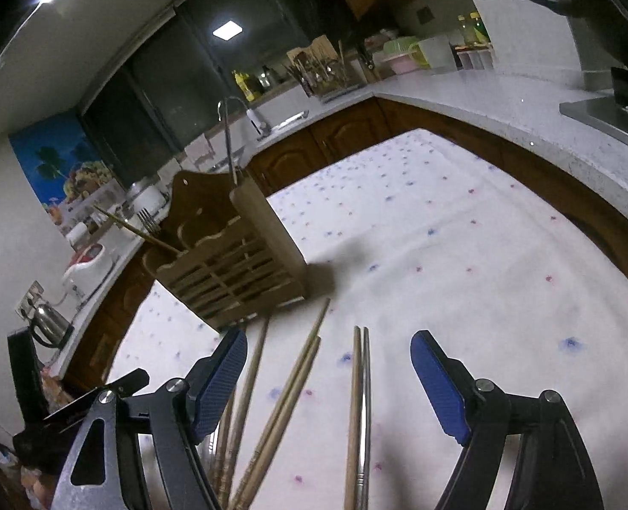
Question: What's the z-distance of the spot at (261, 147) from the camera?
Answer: 120.6 centimeters.

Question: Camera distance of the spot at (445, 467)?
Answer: 10.1 centimeters.

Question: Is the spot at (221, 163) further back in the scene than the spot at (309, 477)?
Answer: Yes.

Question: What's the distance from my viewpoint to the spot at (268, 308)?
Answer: 30.0 centimeters.

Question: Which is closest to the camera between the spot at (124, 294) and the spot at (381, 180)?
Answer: The spot at (381, 180).

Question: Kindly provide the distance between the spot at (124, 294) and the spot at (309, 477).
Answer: 130.3 centimeters.

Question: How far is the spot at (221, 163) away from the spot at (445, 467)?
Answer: 189.2 centimeters.

